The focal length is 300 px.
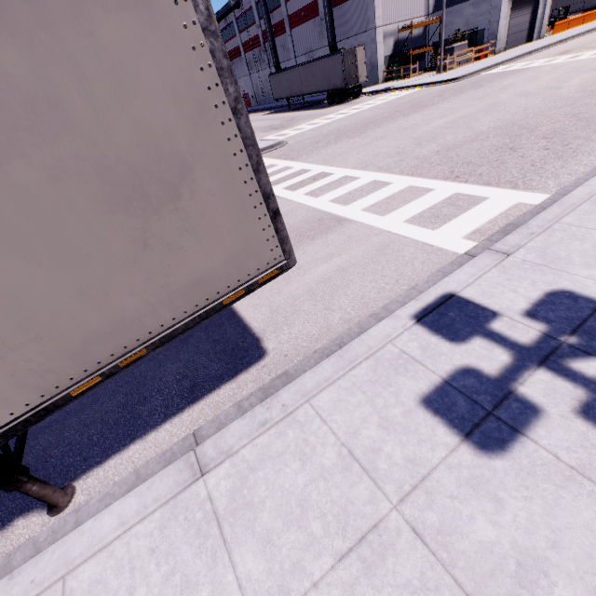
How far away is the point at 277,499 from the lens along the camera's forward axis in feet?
8.48

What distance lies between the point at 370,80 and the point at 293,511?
42528 millimetres

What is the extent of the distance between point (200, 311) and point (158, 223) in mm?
921

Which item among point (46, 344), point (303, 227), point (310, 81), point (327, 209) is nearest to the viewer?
point (46, 344)

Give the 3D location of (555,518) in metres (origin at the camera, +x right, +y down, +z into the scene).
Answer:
(1.81, 1.55, 2.10)

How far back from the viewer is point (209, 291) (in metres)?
2.94

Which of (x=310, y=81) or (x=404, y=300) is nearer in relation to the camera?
(x=404, y=300)

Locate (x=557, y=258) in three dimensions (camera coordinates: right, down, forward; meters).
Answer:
(3.67, -0.56, 4.21)

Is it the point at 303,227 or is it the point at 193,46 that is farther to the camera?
the point at 303,227

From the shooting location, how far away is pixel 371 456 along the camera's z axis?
269 centimetres

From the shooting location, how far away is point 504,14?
93.7 ft

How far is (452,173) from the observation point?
8336 mm

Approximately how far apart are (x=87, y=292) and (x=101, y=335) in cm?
41

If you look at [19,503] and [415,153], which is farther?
[415,153]

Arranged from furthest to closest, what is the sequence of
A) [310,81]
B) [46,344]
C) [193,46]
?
[310,81] > [46,344] > [193,46]

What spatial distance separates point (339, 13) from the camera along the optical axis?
3353 cm

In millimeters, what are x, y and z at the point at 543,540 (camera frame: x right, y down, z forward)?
(1665, 1646, 2021)

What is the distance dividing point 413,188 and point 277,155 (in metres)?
9.98

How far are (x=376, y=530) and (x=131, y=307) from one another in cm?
268

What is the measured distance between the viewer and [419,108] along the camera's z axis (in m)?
17.5

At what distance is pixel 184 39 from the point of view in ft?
6.76

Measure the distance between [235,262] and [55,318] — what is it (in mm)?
1512

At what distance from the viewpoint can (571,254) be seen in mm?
4211
